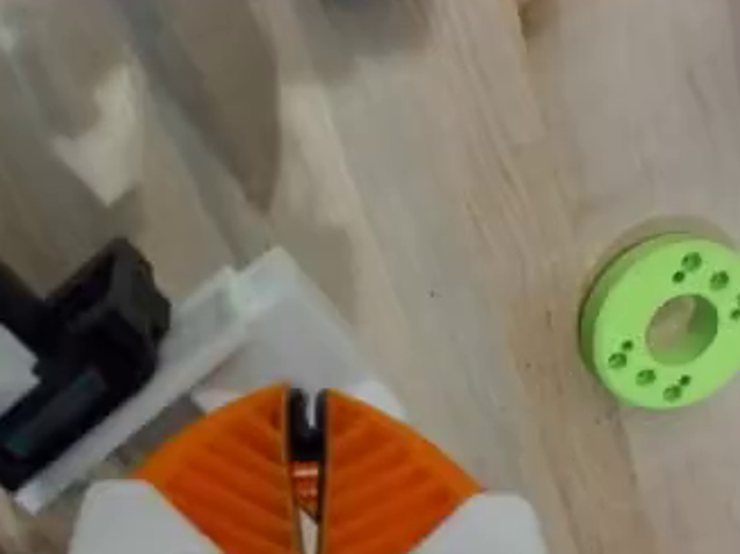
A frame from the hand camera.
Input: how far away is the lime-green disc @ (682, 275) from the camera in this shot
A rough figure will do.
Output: roughly 0.40 m
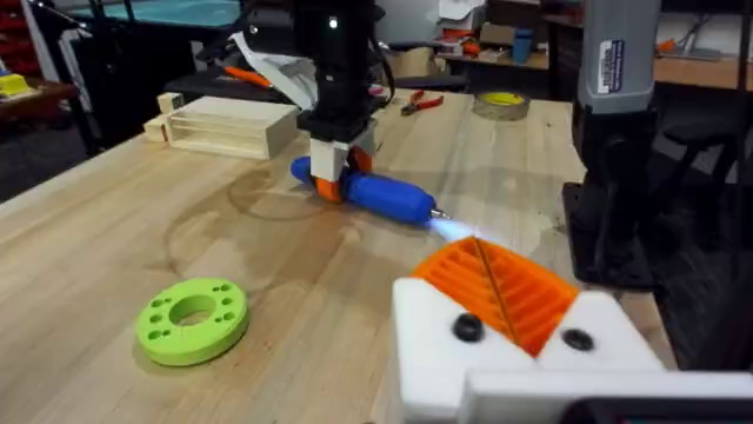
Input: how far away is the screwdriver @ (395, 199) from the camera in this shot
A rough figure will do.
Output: roughly 0.50 m
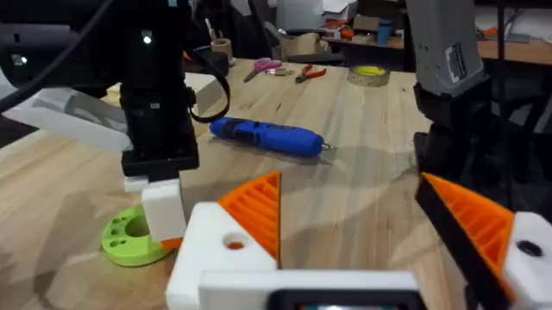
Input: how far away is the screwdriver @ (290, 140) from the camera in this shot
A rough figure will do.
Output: roughly 0.50 m
